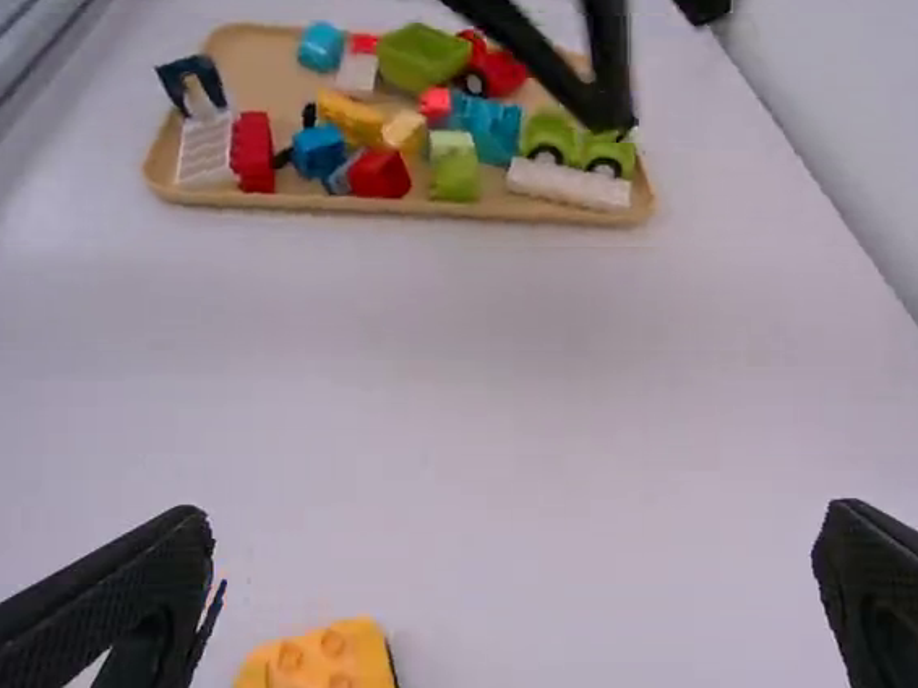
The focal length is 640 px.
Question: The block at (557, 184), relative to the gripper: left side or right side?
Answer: right

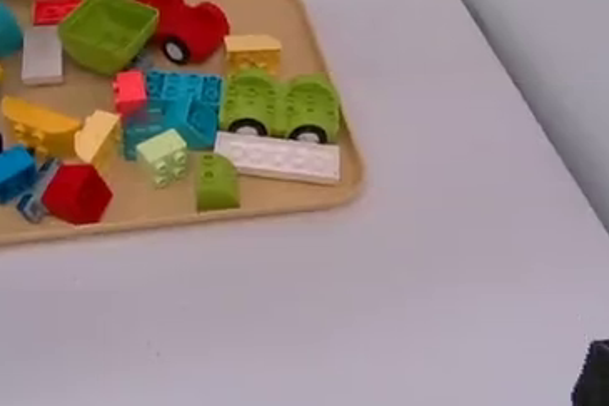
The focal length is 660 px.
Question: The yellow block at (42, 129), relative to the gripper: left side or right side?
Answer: left

